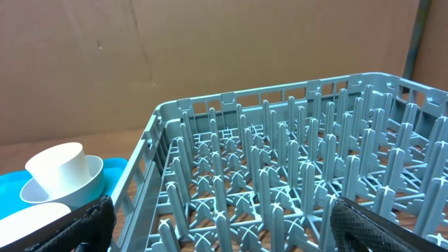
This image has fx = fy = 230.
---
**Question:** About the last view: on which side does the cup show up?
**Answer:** Left.

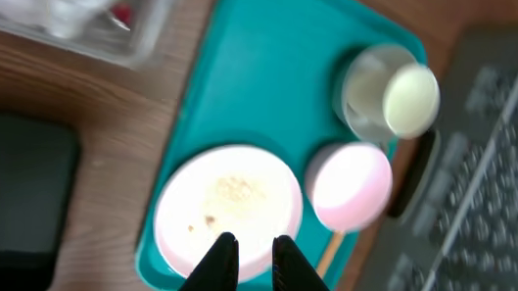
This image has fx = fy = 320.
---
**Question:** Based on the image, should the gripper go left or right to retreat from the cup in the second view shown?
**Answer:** Left.

